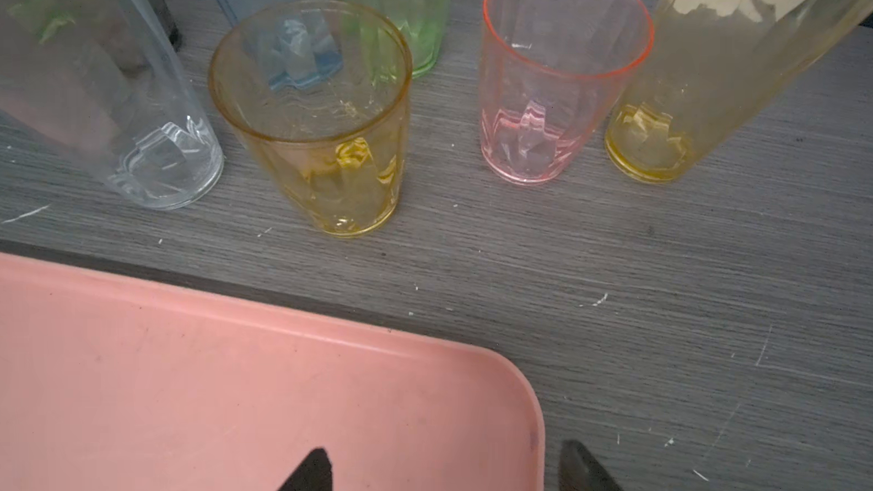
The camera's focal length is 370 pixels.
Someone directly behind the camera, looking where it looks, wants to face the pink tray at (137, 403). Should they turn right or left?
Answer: left
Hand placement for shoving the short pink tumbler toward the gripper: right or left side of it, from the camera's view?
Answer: right
